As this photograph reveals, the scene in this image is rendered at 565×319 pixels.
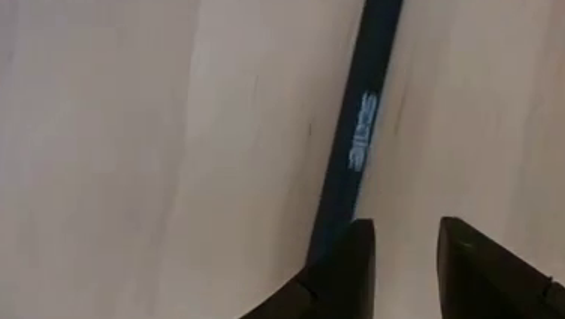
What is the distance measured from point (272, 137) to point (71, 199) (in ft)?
0.192

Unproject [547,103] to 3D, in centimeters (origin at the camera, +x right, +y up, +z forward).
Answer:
(7.7, 1.7, 13.2)

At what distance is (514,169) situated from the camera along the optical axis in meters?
0.134

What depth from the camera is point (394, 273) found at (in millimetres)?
139

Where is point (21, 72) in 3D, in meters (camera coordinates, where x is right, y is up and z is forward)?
(-0.070, 0.024, 0.146)

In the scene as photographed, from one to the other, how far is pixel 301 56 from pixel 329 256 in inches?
2.78

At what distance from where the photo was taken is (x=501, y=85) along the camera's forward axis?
13.3cm

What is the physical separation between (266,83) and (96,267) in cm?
7.0

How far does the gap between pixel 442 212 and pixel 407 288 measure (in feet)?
0.080

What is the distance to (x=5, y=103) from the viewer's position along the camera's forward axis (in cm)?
14.7

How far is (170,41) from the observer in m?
0.142

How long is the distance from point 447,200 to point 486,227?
1.4 centimetres

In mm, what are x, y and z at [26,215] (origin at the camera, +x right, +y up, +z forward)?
(-70, -16, 148)

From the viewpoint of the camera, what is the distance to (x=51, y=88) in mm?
145

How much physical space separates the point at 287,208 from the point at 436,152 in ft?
0.150

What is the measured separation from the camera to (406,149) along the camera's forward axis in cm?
13.7

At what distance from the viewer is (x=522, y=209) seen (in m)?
0.134

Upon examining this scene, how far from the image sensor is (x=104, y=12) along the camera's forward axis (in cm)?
14.3
